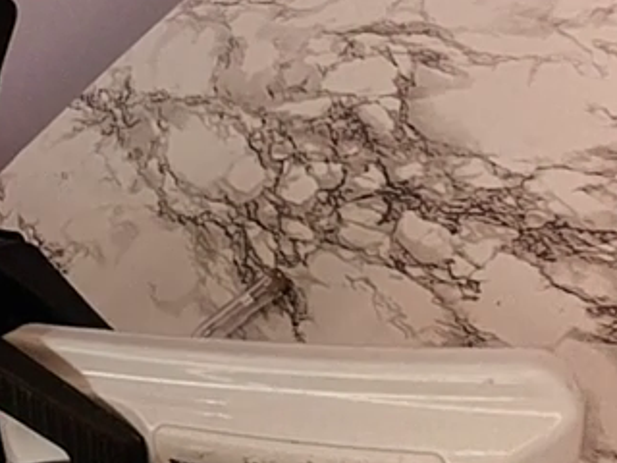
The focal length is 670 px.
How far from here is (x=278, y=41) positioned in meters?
0.51

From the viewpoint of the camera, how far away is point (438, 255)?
0.34 m

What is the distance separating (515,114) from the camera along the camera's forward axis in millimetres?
371

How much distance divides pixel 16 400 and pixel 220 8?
0.51 metres

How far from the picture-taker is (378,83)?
1.418 ft

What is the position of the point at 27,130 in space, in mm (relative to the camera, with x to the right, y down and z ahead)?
(-284, -102, 628)

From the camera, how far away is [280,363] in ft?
0.39

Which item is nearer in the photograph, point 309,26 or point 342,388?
point 342,388

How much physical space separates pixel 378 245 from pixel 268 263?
6.4 cm

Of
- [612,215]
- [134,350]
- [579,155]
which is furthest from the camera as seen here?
[579,155]

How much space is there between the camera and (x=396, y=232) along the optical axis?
0.35m

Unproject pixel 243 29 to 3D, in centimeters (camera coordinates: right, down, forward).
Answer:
(-5.2, -16.9, 53.8)

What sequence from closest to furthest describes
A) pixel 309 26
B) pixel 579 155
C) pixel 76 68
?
1. pixel 579 155
2. pixel 309 26
3. pixel 76 68

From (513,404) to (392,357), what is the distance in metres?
0.02

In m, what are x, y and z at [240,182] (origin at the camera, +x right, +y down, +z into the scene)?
(-0.044, -0.032, 0.425)

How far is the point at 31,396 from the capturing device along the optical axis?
0.406 feet

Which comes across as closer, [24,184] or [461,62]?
[461,62]

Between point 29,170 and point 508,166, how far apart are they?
395mm

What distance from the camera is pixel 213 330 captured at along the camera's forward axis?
1.177 ft

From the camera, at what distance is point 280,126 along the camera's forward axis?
443mm

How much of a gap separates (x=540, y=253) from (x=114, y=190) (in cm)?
30.2

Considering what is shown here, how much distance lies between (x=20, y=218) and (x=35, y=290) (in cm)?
36.9

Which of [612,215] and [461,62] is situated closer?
[612,215]
